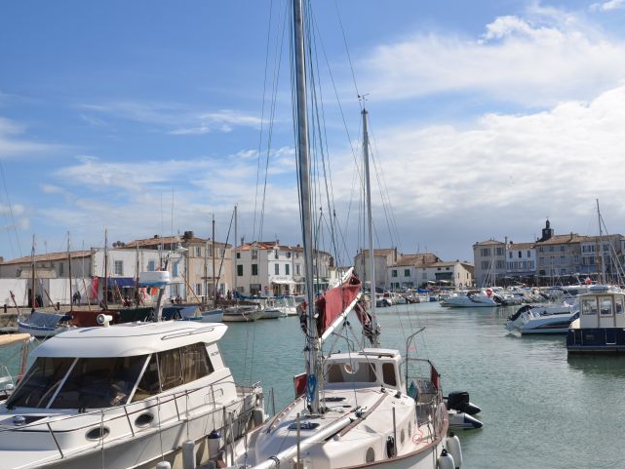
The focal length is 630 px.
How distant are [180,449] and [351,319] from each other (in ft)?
215

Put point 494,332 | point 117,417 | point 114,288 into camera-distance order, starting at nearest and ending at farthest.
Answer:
point 117,417 → point 494,332 → point 114,288

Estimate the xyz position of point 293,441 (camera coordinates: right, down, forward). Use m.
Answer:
(-0.32, 3.59, 10.95)

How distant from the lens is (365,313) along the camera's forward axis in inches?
797

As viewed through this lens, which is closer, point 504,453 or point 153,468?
point 153,468

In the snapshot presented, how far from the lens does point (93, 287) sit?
221ft

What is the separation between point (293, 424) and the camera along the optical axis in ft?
38.8

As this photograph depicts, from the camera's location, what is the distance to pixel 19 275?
7007 cm

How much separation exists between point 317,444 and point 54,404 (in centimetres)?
554

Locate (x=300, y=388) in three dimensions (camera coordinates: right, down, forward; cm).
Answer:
(-31, 412, 1681)

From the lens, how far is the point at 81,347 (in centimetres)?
1312

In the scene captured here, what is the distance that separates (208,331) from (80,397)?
361 cm

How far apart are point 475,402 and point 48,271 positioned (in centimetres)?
5996

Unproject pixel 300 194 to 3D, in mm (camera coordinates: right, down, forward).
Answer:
(-230, -795, 12523)

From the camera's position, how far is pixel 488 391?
86.0 ft

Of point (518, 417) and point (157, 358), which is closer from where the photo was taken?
point (157, 358)

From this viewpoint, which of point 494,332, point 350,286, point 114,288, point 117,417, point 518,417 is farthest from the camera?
point 114,288

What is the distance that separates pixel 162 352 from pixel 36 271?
62590mm

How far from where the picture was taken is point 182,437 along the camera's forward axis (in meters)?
13.3

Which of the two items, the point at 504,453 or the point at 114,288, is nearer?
the point at 504,453

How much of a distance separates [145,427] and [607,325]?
3144cm

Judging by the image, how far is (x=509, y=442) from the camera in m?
18.5

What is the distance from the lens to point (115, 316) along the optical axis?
2894cm
